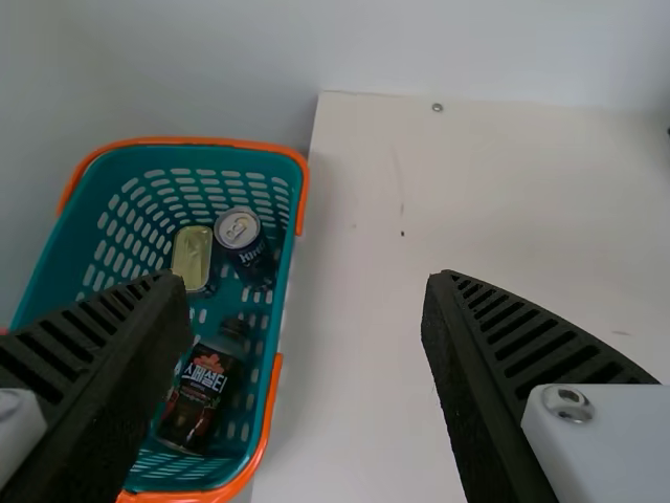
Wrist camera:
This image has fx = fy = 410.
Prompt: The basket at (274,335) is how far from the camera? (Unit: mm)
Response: Roughly 374 mm from the viewpoint.

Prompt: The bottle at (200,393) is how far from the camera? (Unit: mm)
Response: Roughly 482 mm from the viewpoint.

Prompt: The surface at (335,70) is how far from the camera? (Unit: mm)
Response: Roughly 558 mm from the viewpoint.

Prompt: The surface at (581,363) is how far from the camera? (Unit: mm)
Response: Roughly 81 mm from the viewpoint.

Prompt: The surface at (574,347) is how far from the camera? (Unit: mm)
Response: Roughly 82 mm from the viewpoint.

